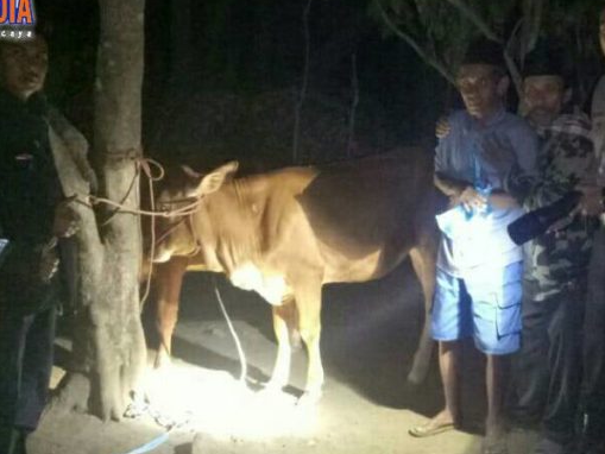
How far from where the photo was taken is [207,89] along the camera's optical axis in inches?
645

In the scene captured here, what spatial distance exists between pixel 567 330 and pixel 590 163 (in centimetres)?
96

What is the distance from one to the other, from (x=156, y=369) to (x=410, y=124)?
1052cm

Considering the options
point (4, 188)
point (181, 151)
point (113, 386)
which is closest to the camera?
point (4, 188)

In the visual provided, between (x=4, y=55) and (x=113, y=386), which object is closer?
(x=4, y=55)

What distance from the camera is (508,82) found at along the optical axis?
18.4ft

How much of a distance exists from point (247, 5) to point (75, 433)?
1283 centimetres

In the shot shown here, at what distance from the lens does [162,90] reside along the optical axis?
18.2 meters

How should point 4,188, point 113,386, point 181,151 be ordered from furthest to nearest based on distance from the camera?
point 181,151, point 113,386, point 4,188

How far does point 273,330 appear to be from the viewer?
8656 mm

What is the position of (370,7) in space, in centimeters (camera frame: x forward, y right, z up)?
(992, 70, 225)

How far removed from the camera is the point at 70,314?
538 centimetres

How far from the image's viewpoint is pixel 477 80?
5345mm

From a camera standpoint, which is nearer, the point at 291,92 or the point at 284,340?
the point at 284,340

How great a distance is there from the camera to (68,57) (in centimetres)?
1594

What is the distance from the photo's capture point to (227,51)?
687 inches

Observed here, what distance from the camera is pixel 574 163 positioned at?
5.06 meters

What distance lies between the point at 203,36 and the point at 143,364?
1227 centimetres

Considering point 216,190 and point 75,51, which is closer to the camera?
point 216,190

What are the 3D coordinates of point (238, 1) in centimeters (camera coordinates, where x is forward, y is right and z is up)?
(1731, -113, 400)

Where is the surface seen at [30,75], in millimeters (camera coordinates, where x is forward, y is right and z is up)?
(4744, -1294, 725)

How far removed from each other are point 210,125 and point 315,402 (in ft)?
30.8

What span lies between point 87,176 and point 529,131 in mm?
2630
